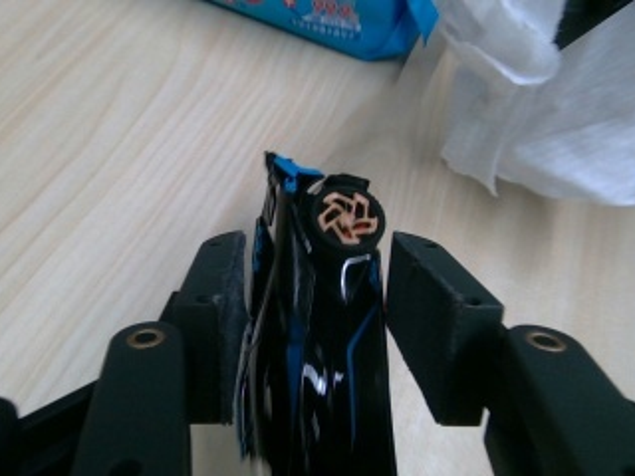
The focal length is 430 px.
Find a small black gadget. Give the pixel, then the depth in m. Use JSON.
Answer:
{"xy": [320, 328], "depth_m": 0.086}

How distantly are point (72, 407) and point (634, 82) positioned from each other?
7.01 inches

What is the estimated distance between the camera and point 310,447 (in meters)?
0.08

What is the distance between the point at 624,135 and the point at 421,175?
78 millimetres

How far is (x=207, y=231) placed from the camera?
0.18 meters

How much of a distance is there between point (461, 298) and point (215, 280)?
4.3 cm

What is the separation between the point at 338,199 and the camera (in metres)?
0.10

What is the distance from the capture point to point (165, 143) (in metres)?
0.20

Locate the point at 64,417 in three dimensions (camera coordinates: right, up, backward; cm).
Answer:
(-3.7, -2.7, -6.0)

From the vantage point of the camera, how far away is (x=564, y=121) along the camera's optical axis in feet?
0.52

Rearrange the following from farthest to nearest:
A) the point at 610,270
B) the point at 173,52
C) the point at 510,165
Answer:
the point at 173,52 > the point at 610,270 > the point at 510,165

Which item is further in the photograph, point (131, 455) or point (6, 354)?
point (6, 354)

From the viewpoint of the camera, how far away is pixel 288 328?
0.09 metres

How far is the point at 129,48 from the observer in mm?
227

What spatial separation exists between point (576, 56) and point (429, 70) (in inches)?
4.53

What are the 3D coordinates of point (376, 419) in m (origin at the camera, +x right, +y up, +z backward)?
(0.011, -0.035, -0.084)

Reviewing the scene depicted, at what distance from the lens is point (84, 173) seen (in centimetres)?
18.8

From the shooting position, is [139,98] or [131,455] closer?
[131,455]
